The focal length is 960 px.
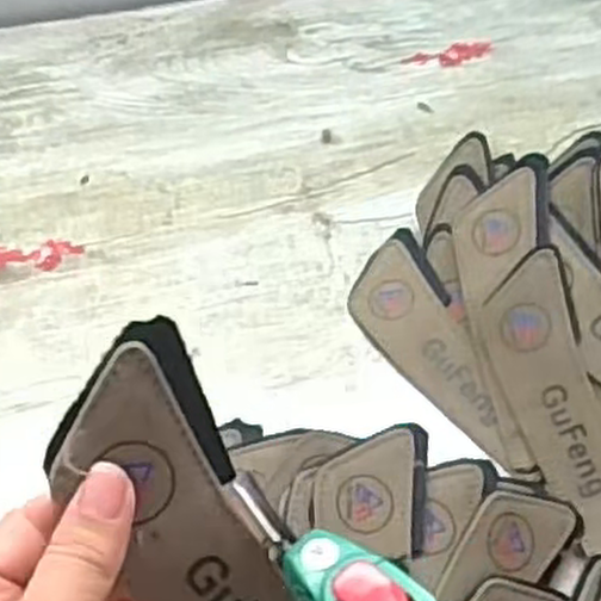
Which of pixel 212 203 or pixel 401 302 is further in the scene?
pixel 212 203

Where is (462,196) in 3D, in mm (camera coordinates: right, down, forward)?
(92, -59, 552)

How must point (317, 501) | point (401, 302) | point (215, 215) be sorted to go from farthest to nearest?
point (215, 215)
point (401, 302)
point (317, 501)

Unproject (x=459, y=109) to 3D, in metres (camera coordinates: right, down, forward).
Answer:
(0.109, -0.131, 0.664)

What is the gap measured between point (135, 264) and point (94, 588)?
0.33 metres

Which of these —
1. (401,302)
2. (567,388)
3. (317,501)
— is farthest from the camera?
(401,302)

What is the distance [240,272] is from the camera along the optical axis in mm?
562

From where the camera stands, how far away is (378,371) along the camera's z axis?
0.52 metres

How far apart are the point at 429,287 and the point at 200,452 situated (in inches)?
10.90

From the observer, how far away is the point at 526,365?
48.6 cm

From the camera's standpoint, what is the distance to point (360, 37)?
0.71 m

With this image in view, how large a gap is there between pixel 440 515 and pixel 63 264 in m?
0.27

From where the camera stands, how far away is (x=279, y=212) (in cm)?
59.8

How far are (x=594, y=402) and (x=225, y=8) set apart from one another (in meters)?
0.43

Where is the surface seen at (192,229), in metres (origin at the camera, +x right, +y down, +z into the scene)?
(-0.065, -0.043, 0.584)

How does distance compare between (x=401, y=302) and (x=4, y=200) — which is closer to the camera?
(x=401, y=302)

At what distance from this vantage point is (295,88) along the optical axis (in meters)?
0.68

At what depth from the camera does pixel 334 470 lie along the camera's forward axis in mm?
416

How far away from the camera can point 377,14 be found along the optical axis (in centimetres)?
73.3

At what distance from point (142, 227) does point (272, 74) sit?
6.84 inches

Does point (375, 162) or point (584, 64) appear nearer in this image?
point (375, 162)

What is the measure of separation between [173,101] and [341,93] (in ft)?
0.38

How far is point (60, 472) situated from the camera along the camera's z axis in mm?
269
